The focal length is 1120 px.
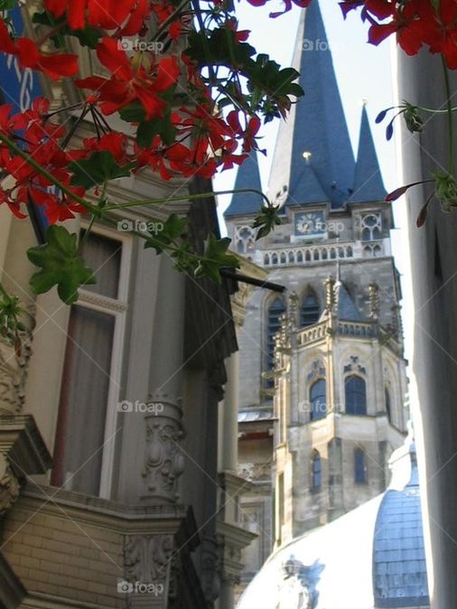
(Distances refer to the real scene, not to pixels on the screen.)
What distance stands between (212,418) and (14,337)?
12412 millimetres

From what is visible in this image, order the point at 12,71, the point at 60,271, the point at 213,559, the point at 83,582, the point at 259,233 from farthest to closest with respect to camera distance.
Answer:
1. the point at 213,559
2. the point at 83,582
3. the point at 12,71
4. the point at 259,233
5. the point at 60,271

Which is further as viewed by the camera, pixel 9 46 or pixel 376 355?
pixel 376 355

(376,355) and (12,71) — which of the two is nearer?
(12,71)

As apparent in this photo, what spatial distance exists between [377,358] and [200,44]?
76116 mm

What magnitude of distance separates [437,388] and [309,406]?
70.0 m

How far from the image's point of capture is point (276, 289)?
56.2 ft

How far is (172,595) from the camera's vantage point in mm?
7661

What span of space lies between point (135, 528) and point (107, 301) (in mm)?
2411

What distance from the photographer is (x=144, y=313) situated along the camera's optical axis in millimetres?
9568

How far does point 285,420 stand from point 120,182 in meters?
66.2

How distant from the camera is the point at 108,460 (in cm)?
867

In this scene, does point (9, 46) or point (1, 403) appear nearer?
point (9, 46)

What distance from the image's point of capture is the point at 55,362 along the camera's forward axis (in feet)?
28.2

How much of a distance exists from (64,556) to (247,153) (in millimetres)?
5070

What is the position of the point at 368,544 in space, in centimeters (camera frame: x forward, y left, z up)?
(4086, -520, -889)

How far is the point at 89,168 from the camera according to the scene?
2399mm

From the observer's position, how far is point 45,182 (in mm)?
2635

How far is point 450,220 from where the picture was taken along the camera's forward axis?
4.35 meters

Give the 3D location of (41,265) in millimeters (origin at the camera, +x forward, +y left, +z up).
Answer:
(2171, 357, 74)

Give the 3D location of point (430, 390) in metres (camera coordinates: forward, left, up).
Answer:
(7.62, -1.39, -0.59)

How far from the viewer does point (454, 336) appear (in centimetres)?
470

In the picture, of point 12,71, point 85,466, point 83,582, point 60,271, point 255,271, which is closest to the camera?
point 60,271
